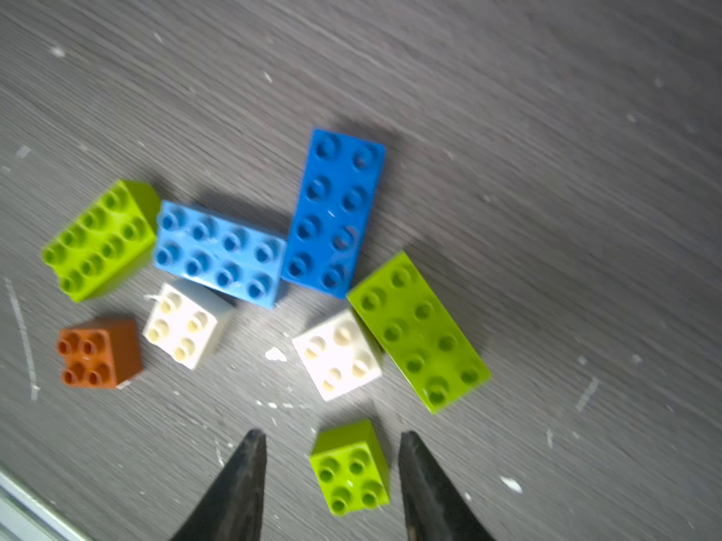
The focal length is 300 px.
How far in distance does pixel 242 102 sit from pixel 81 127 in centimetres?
9.7

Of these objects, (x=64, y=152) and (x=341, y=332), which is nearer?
(x=341, y=332)

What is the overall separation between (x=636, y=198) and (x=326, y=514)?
21.1 cm

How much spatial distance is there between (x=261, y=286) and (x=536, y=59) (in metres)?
0.145

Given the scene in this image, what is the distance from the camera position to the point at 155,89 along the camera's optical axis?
15.1 cm

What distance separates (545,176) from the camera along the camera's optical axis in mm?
133

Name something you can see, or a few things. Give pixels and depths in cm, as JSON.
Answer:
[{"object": "small lime square brick", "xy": [350, 472], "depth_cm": 14.1}, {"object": "white square brick", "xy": [336, 354], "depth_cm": 13.8}, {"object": "orange square brick", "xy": [98, 354], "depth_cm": 15.6}, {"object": "dark blue oblong brick", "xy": [334, 213], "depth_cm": 12.8}, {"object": "lime oblong brick", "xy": [418, 333], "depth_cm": 12.7}]

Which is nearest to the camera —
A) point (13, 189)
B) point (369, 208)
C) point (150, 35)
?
point (369, 208)

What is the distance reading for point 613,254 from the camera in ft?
0.439

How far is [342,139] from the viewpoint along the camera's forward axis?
12.4cm

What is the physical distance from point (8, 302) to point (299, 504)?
21.9 centimetres

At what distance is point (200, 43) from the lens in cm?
14.5

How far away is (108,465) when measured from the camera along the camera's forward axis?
191 mm

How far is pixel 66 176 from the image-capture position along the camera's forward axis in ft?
0.541

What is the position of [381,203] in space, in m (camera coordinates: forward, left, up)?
(0.144, -0.009, 0.030)

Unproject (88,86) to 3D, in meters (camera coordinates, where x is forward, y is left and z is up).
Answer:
(0.155, 0.146, 0.092)

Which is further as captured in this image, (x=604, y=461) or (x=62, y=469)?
(x=62, y=469)

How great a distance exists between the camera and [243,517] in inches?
2.69
